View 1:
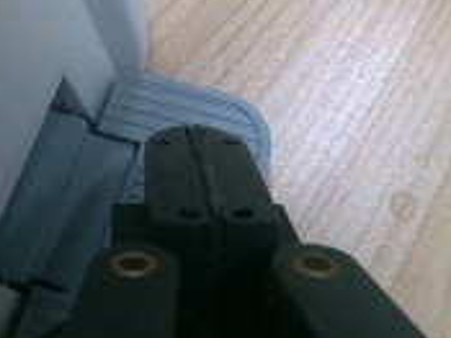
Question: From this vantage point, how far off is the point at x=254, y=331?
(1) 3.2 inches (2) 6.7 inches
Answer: (1) 3.2 inches

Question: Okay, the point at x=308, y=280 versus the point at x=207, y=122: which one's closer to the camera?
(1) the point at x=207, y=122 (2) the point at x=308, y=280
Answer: (2) the point at x=308, y=280

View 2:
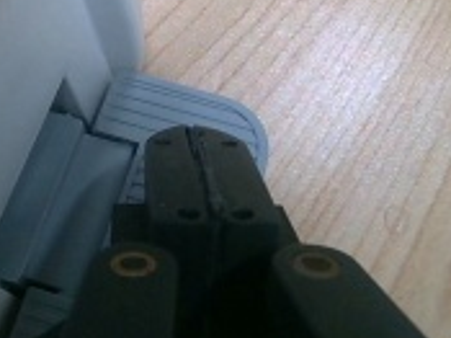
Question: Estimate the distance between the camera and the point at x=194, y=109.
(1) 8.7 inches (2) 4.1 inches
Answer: (2) 4.1 inches

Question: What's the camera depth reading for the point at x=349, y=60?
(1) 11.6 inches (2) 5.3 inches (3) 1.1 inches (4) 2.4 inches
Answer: (2) 5.3 inches

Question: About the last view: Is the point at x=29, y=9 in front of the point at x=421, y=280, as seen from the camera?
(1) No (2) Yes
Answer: (2) Yes

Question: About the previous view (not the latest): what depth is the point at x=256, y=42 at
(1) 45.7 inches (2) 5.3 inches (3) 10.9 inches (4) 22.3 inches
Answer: (2) 5.3 inches

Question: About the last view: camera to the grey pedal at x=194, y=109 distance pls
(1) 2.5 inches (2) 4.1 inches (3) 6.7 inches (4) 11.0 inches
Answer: (2) 4.1 inches

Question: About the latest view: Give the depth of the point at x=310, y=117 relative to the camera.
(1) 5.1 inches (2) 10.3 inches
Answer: (1) 5.1 inches

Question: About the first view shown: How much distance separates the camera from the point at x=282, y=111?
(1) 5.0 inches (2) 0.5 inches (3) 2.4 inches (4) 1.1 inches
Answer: (1) 5.0 inches

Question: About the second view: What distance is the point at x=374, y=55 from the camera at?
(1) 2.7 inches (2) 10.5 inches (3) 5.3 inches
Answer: (3) 5.3 inches

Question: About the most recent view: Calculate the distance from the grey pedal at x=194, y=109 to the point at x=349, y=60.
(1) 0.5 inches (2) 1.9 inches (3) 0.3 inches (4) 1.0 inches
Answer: (2) 1.9 inches

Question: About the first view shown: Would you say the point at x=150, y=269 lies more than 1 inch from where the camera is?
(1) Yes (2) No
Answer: (1) Yes

